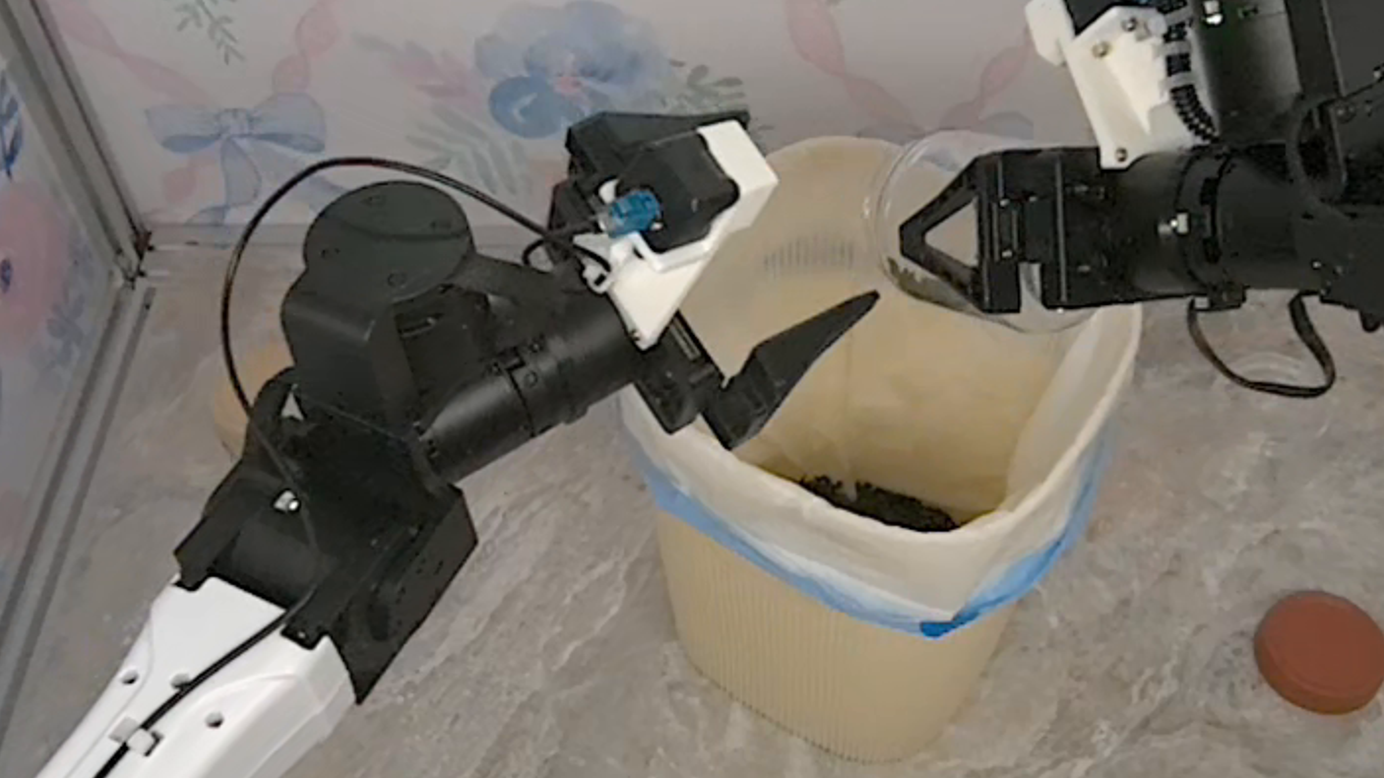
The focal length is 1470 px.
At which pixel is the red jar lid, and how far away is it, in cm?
(1327, 654), 97.6 cm
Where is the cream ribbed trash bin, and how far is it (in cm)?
(851, 694), 96.8 cm
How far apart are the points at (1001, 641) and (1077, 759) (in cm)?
9.2
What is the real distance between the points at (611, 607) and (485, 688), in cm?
10.1
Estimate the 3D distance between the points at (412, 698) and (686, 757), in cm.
18.6
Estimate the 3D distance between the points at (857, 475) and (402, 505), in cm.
54.4
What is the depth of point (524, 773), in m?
0.936
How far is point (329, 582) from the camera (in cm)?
50.3
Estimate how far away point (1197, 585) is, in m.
1.026
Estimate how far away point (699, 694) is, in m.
0.976
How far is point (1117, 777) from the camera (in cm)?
94.0
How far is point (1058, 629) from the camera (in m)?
1.005
